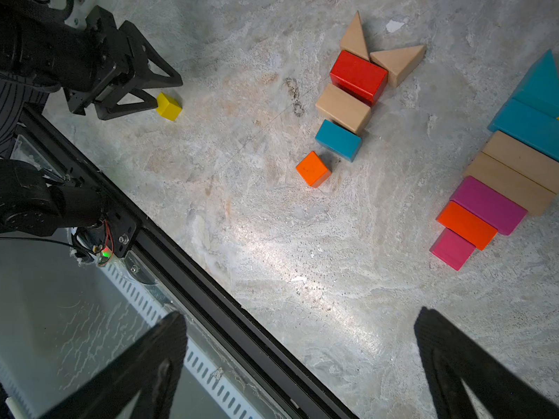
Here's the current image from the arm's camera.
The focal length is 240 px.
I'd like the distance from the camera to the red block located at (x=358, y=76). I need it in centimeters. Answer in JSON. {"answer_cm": 26.8}
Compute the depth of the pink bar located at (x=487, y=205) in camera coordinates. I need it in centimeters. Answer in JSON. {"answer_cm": 22.7}
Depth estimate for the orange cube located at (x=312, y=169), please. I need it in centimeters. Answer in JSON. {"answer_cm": 28.9}
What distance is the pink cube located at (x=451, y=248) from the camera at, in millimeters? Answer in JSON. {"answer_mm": 238}
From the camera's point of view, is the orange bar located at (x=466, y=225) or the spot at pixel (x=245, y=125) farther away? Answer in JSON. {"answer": "spot at pixel (x=245, y=125)"}
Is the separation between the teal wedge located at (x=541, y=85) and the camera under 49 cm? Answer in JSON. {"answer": true}
